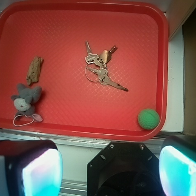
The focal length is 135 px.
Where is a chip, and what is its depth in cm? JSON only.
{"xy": [34, 70], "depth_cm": 29.3}
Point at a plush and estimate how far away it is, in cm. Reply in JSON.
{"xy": [26, 103], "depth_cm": 26.3}
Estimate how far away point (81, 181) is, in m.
0.279
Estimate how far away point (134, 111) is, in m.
0.289
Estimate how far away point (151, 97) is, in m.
0.291
